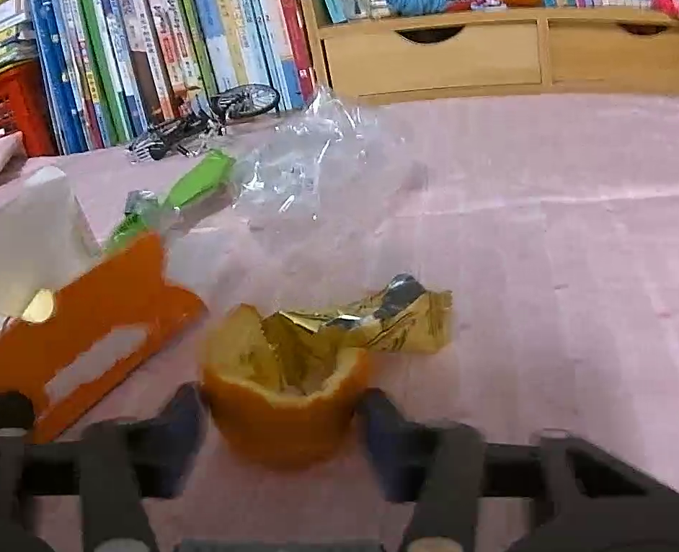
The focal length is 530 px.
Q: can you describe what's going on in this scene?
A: a gripper is holding an orange peel over a pink cloth, with a shiny gold wrapper by it. other litter is scattered around, including a clear plastic bag, a green wrapper and an orange and white piece of packaging. behind it all there's a row of books, a small model bike and a wooden unit with drawers.
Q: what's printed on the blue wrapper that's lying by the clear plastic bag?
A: that wrapper is green, not blue, and i can't make out any print
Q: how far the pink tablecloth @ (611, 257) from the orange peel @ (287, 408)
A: Roughly 18.5 centimetres
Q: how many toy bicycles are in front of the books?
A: just one
